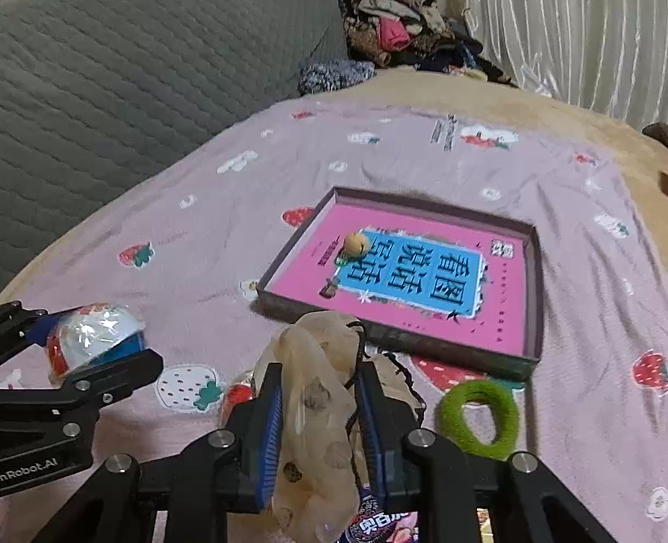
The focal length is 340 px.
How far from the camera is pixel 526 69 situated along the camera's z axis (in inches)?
69.48

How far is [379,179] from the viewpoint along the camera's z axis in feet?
1.812

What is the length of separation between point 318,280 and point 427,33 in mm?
1794

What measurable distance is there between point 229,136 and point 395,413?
812 millimetres

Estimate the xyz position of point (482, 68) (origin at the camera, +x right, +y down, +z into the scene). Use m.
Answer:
(0.912, -1.246, 1.689)

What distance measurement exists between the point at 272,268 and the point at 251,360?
0.114 meters

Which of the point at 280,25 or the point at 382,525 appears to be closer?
the point at 382,525

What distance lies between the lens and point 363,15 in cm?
149.6

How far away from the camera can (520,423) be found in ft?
0.812

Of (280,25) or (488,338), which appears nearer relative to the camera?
(488,338)

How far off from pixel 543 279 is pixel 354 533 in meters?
0.357

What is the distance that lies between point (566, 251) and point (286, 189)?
0.451 meters

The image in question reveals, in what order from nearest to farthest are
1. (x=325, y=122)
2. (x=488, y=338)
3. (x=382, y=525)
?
1. (x=382, y=525)
2. (x=488, y=338)
3. (x=325, y=122)

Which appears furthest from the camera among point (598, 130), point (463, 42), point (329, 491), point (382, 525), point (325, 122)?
point (463, 42)

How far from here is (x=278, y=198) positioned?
546mm

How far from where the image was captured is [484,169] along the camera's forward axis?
57.8 centimetres

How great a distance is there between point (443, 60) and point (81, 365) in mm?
1979

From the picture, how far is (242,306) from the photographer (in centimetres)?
38.2

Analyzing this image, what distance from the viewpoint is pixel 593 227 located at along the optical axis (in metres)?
0.442

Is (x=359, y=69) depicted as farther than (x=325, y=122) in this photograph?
Yes

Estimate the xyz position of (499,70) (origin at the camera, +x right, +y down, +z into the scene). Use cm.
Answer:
(103.0, -125.6, 168.3)

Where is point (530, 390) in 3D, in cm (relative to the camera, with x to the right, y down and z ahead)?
(18.6, 10.9, 27.1)

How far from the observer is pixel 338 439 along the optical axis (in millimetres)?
95
